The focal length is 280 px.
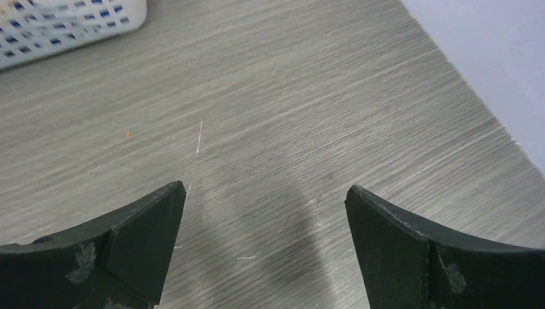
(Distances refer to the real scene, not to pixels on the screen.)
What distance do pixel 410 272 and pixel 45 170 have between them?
9.21 inches

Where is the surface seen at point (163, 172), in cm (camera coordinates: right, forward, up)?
(-7.7, 20.3, -1.0)

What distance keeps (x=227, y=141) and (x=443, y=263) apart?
0.170 m

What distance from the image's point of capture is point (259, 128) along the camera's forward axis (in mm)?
221

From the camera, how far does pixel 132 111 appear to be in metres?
0.218

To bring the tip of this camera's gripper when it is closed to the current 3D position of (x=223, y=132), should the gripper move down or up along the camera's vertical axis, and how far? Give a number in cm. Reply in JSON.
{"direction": "up", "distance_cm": 3.8}

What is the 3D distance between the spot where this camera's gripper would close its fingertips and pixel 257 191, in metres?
0.055

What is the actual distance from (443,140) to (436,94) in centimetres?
4.4

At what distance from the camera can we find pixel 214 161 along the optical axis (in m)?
0.209

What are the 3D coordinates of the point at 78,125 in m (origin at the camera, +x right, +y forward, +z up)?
(-0.146, 0.210, 0.024)

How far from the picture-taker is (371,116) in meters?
0.233

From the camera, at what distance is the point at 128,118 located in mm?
216

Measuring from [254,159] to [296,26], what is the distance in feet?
0.459

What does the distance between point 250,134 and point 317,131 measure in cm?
5.4

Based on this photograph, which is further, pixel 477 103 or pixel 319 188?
pixel 477 103

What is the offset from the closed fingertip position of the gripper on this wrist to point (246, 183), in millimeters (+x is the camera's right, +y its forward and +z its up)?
(-14, 56, 0)

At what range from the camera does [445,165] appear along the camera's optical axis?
0.223 m

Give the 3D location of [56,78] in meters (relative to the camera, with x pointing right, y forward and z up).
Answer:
(-0.173, 0.223, 0.065)

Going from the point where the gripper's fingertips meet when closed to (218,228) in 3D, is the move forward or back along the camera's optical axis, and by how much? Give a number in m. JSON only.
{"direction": "forward", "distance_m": 0.043}

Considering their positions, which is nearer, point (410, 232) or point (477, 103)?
point (410, 232)

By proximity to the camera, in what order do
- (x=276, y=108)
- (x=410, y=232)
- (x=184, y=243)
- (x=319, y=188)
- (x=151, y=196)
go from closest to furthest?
(x=410, y=232)
(x=151, y=196)
(x=184, y=243)
(x=319, y=188)
(x=276, y=108)

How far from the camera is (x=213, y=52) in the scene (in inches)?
9.62

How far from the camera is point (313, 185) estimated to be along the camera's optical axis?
0.683 feet

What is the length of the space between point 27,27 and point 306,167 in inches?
8.48

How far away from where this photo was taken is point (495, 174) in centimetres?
22.3

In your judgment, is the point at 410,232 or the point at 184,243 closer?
the point at 410,232

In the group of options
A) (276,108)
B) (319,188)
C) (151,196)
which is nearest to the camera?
(151,196)
